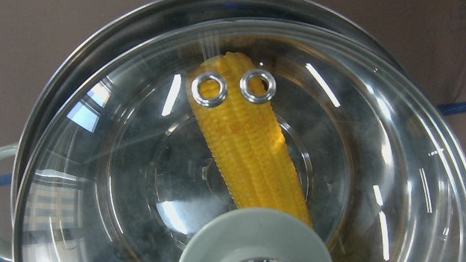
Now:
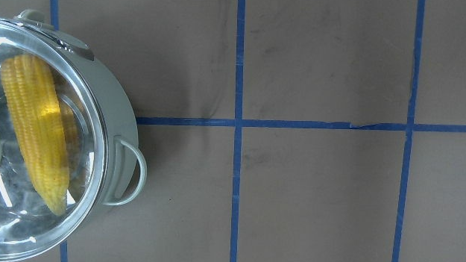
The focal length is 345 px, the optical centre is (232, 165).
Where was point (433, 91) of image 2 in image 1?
out of view
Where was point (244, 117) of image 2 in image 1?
out of view
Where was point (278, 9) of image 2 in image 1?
out of view
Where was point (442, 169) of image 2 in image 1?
out of view
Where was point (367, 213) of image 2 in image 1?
out of view
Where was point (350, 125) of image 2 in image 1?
out of view
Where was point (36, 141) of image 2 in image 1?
[275, 192]
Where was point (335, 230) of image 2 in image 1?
out of view
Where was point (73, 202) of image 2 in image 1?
out of view
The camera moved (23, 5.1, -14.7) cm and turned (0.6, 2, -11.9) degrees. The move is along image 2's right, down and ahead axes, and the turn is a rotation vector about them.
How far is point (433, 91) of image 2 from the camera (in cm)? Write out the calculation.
Match in image 1: out of view, so can't triangulate
Estimated depth ≈ 46.7 cm
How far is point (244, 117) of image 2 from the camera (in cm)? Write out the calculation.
Match in image 1: out of view, so can't triangulate
Estimated depth ≈ 46.8 cm
